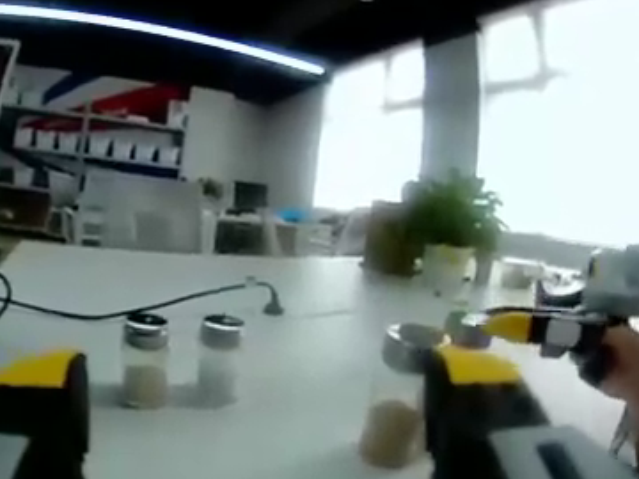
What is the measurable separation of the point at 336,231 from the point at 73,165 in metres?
3.46

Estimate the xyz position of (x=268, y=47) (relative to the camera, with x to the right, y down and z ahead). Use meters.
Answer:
(-0.524, -2.175, 3.775)

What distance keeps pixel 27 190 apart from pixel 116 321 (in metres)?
4.75

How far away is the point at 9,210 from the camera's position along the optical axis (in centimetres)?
354.5

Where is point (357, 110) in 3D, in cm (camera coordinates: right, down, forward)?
(45.3, -140.9, 393.9)

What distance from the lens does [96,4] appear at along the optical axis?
272.6 centimetres

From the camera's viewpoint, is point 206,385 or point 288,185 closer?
point 206,385

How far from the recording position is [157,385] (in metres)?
0.32

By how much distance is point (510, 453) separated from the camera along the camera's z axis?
0.06m

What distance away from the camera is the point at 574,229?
204.2 centimetres

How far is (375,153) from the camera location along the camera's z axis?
3.73m

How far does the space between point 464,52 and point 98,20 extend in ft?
11.12

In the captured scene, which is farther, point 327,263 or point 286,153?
point 286,153

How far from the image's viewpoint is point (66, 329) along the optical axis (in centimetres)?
42.6

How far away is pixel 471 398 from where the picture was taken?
0.282 feet

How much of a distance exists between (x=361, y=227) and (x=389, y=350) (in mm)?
2585

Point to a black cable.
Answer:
(98, 316)

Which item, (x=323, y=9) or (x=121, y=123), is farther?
(x=121, y=123)
